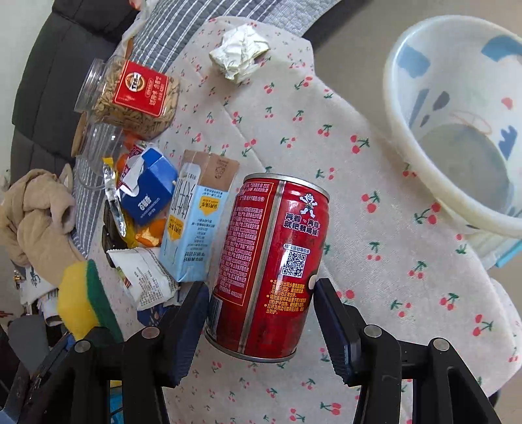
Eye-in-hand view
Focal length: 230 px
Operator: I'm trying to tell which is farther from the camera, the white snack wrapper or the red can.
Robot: the white snack wrapper
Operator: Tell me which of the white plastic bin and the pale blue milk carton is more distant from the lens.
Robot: the pale blue milk carton
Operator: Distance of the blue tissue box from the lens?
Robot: 0.251 metres
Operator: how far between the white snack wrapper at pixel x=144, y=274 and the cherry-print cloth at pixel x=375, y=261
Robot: 0.219 metres
